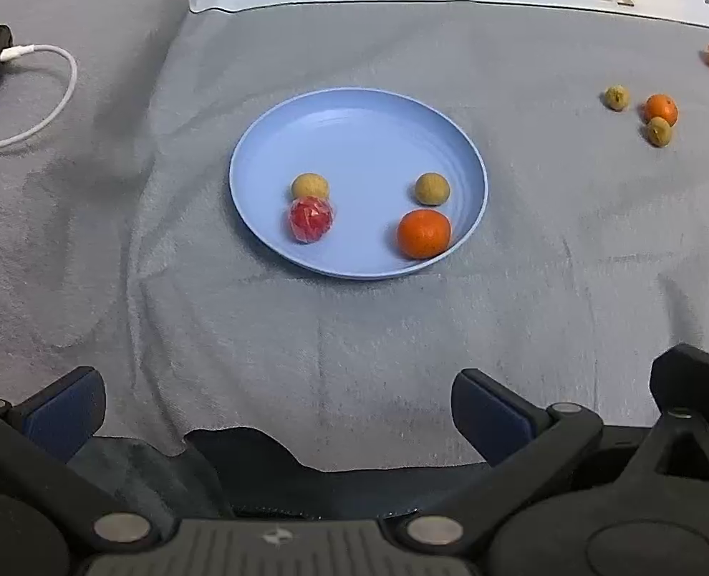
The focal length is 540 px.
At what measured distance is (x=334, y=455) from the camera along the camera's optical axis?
0.314 metres

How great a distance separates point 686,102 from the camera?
50.6cm

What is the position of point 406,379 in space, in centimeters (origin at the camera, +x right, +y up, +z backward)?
(3.4, -5.9, -34.0)

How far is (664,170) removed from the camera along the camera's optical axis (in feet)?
1.460

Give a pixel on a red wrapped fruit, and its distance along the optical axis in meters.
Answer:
[312,219], 0.371 meters

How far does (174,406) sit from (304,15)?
1.561 feet

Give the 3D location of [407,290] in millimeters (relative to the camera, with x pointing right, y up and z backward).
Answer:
(37, -2, -372)

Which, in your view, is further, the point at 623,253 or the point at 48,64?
the point at 623,253

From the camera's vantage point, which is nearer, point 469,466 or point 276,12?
point 469,466

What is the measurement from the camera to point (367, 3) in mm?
581

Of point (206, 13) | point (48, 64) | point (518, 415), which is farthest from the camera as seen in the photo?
point (206, 13)

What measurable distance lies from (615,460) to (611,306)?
12.35 inches

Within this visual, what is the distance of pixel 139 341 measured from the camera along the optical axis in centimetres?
32.5

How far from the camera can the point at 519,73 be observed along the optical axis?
0.514 m

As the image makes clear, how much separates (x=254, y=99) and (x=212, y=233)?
6.45 inches

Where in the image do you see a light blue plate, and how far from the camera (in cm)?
(355, 125), 44.8 cm

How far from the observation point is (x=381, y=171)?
0.423 m

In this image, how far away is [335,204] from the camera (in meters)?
0.403

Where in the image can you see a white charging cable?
(71,82)

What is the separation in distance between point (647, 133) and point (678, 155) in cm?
4.0
